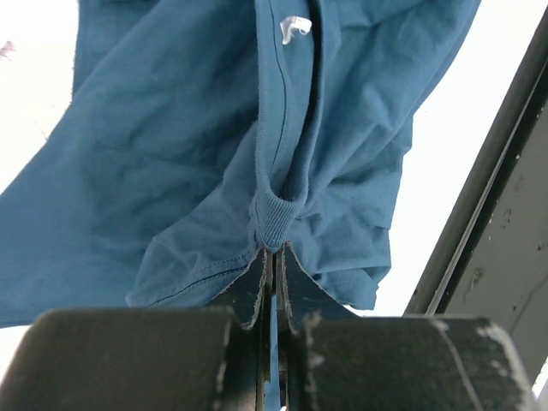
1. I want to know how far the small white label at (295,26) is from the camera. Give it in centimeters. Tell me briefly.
The z-distance from the camera to the small white label at (295,26) is 18.7 cm.
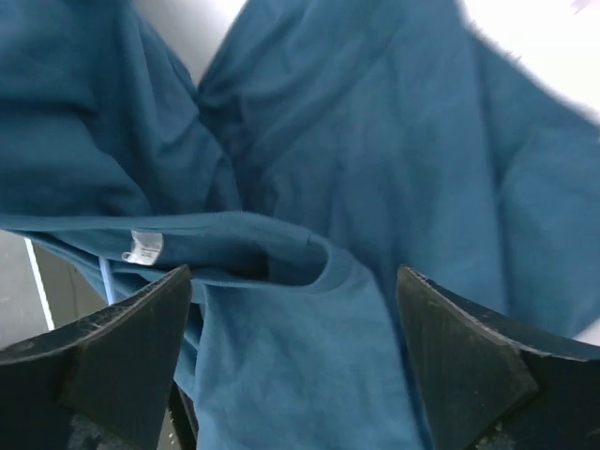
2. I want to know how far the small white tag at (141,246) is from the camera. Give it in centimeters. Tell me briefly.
The z-distance from the camera to the small white tag at (141,246) is 17.3 cm.
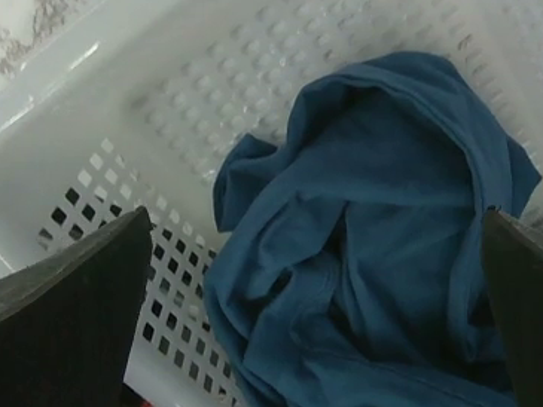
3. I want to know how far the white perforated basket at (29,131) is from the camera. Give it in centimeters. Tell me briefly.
The z-distance from the camera to the white perforated basket at (29,131) is 21.4 cm.
